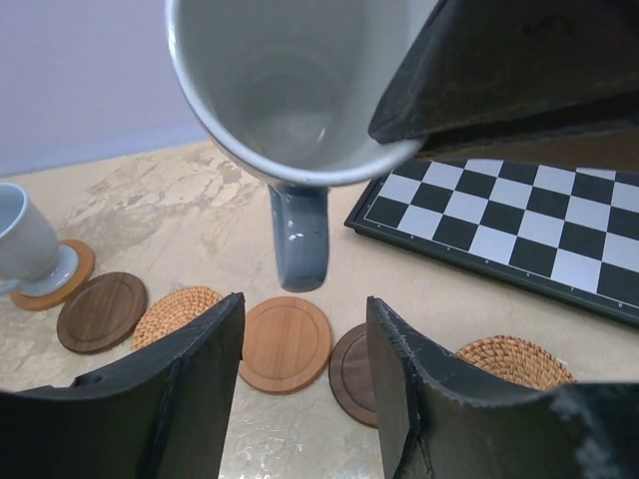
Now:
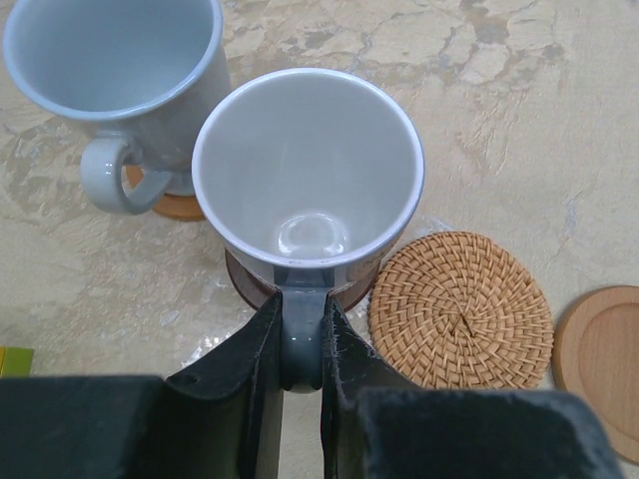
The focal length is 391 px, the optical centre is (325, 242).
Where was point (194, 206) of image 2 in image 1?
[44, 301]
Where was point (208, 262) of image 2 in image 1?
[50, 331]
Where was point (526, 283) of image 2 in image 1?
hidden
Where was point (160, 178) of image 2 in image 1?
[10, 283]
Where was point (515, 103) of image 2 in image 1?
[238, 212]
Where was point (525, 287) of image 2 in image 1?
hidden
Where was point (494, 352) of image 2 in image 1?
hidden
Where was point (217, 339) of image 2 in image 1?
[45, 372]
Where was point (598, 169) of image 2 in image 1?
hidden
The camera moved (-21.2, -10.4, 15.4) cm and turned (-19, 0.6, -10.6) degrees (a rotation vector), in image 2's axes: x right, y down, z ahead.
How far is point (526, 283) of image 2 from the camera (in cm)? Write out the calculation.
In image 1: hidden, so can't triangulate
Estimated depth ≈ 21.6 cm
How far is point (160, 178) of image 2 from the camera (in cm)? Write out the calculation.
In image 1: (10, 283)
Lens distortion: small
Without the rotation = (10, 283) rotated by (19, -0.6, 10.6) degrees = (-2, 89)
Shift in x = -2 - 160 = -162 px
Pixels from centre = -2 - 325 = -327 px
Depth = (focal length · move right - pixels from centre · move ahead) / shift = (391 · (-21.2) - (-327) · 15.4) / (-162) = (-8289.2 - (-5035.8)) / (-162) = -3253.4 / (-162) = 20.1 cm
